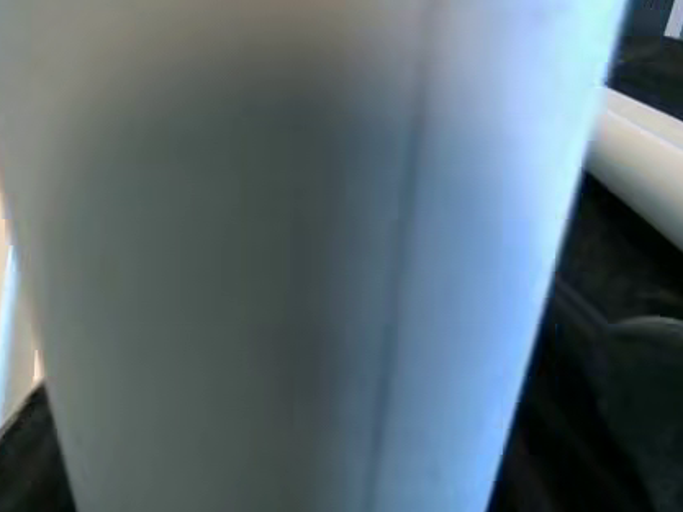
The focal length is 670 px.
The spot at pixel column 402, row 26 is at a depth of 38 mm.
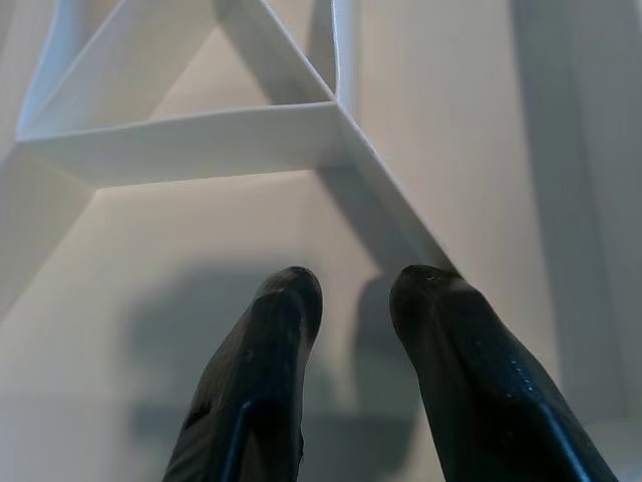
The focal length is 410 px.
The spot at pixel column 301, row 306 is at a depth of 80 mm.
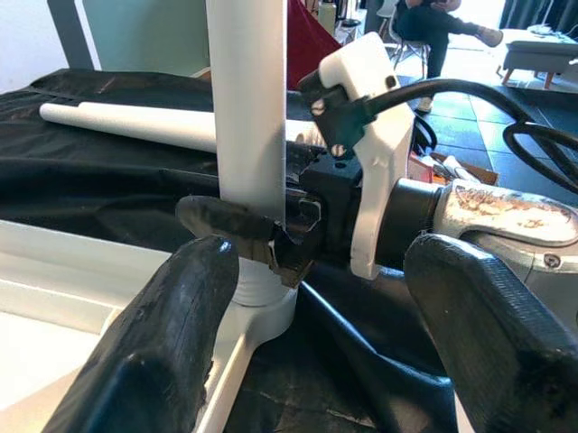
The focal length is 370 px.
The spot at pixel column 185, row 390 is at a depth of 65 mm.
